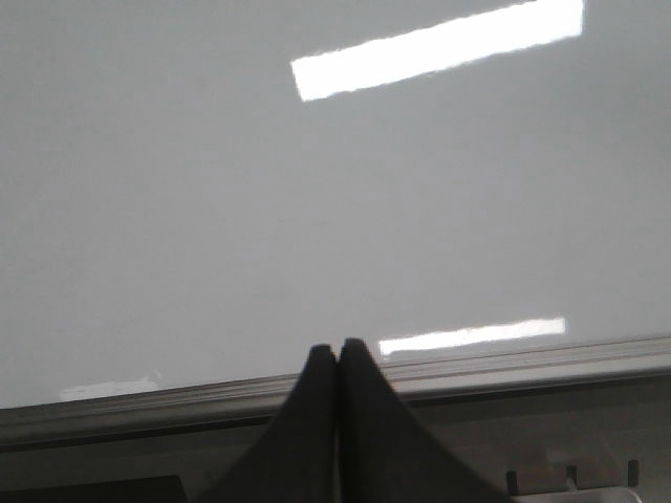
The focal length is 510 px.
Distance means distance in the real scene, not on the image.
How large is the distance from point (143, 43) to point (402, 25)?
0.182 meters

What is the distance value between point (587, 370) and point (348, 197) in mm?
164

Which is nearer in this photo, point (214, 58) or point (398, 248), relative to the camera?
point (398, 248)

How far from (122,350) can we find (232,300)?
0.251ft

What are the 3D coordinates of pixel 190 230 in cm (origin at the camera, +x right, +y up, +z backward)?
(-9.6, 0.7, -33.2)

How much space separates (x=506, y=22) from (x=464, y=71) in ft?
0.132

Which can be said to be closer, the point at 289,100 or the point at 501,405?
the point at 501,405

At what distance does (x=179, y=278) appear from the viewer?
1.069 feet

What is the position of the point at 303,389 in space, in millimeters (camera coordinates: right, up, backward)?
(-6, -26, -91)

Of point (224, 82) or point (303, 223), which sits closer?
point (303, 223)

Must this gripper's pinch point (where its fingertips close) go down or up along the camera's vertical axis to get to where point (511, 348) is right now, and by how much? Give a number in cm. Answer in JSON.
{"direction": "down", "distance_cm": 2.8}

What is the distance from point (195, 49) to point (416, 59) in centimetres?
15.3

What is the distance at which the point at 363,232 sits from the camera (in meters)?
0.312

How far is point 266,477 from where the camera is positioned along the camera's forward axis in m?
0.066

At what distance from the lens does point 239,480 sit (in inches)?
2.58

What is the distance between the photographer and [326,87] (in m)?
0.336

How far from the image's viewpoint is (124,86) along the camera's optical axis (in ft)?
1.187

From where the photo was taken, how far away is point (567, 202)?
29.6cm

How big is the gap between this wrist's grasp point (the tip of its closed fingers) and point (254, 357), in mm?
201

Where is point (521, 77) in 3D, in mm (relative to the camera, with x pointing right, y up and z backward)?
(111, 100, -315)

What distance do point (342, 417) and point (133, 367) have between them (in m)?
0.266

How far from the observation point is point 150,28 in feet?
1.206

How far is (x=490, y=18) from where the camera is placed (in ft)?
1.066

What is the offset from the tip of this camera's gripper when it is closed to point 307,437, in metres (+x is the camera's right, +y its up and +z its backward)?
(-0.005, 0.003, 0.041)

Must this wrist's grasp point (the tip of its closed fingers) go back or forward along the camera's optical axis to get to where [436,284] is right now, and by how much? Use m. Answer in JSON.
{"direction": "forward", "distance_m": 0.182}
